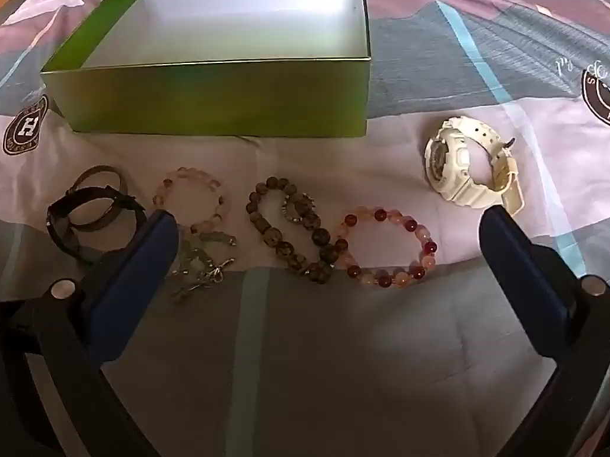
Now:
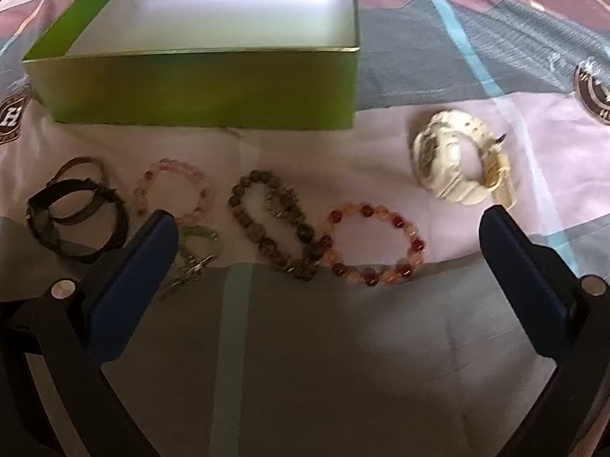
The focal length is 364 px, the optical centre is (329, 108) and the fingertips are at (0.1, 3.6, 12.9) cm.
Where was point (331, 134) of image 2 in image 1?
[344, 142]
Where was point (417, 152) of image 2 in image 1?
[428, 157]
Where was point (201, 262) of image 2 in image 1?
[219, 266]
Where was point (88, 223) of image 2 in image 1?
[106, 230]
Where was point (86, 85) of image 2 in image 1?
[103, 96]
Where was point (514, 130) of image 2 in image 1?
[522, 134]
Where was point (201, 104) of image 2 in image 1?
[216, 113]
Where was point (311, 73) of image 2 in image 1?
[323, 82]
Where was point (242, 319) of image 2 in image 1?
[259, 320]
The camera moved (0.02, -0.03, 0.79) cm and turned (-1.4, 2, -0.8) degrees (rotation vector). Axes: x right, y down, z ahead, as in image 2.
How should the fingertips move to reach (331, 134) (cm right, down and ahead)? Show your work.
Match in image 1: (344, 142)
Lens distortion: small
With the camera's turn undone = (344, 142) rotated by (1.4, -2, 0.8) degrees = (331, 133)
Parallax in y = 133 − 134 = -1 px, too small to triangulate
Depth ≈ 26.3 cm
Right of the camera = (x − centre x) × depth ÷ focal length = (331 − 329) × 26.3 ÷ 364 = 0.1 cm
Down from the camera = (y − centre y) × depth ÷ focal length = (134 − 108) × 26.3 ÷ 364 = 1.9 cm
From the fingertips = (right, down, depth) − fingertips = (0.1, 1.9, 26.3) − (0.1, 3.6, 12.9) = (0.0, -1.7, 13.4) cm
Between the fingers? no
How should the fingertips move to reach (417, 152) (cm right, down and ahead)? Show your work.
Match in image 1: (428, 157)
Lens distortion: small
With the camera's turn undone = (428, 157) rotated by (1.4, -2, 0.8) degrees = (414, 149)
Parallax in x = 414 − 417 = -3 px, too small to triangulate
Depth ≈ 24.9 cm
Right of the camera = (x − centre x) × depth ÷ focal length = (417 − 329) × 24.9 ÷ 364 = 6.0 cm
Down from the camera = (y − centre y) × depth ÷ focal length = (152 − 108) × 24.9 ÷ 364 = 3.0 cm
From the fingertips = (right, down, depth) − fingertips = (6.0, 3.0, 24.9) − (0.1, 3.6, 12.9) = (5.9, -0.6, 12.0) cm
Between the fingers? no
